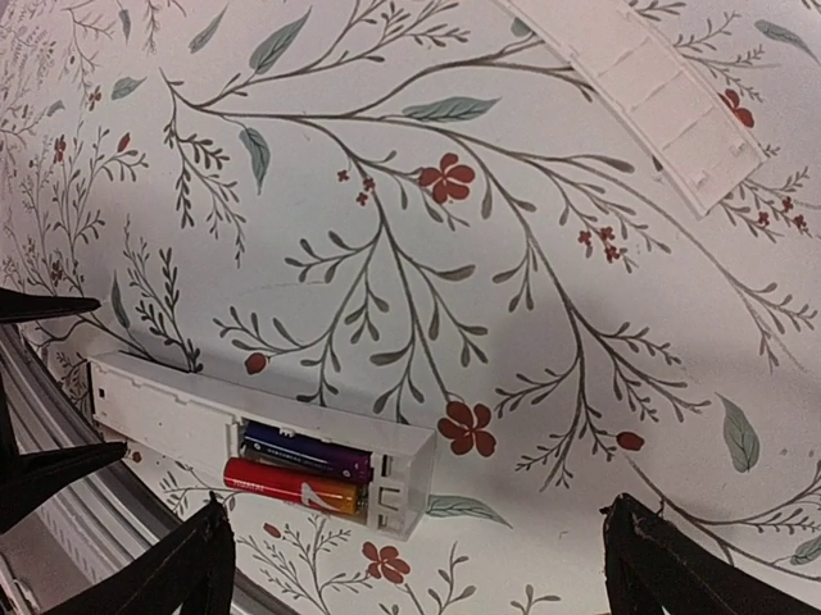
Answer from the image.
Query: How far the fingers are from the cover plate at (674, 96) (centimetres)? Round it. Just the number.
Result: 13
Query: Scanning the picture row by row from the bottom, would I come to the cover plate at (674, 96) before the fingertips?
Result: no
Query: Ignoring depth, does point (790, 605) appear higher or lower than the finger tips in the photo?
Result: lower
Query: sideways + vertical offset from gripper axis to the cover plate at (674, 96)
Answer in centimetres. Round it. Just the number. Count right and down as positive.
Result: (7, -10)
